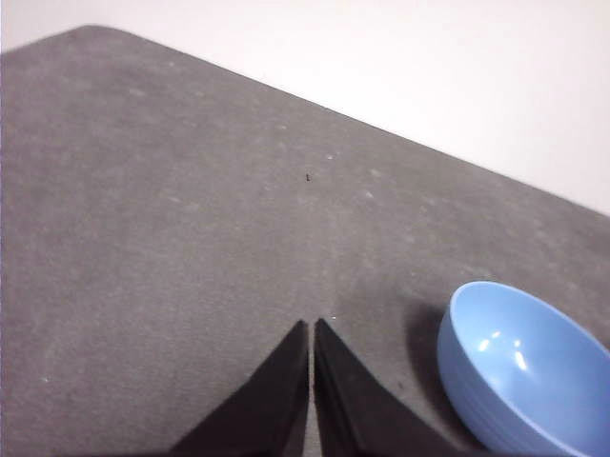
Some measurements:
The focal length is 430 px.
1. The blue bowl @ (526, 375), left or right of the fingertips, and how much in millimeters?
Right 158 mm.
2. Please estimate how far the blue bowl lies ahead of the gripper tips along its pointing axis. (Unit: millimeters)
~159 mm.
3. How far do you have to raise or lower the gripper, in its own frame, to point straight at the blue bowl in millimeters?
Down 144 mm.
